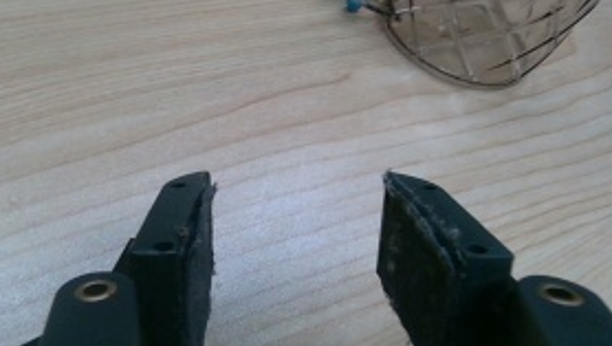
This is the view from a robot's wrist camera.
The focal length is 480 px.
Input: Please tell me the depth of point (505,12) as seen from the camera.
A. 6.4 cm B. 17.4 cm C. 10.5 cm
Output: B
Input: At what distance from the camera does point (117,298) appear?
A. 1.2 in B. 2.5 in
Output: B
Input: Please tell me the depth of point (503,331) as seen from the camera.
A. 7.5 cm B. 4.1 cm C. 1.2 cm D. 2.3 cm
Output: A
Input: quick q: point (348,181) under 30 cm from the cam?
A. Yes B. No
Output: A
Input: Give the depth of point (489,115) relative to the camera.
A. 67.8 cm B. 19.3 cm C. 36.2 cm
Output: B
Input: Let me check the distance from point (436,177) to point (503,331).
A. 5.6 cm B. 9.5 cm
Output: B
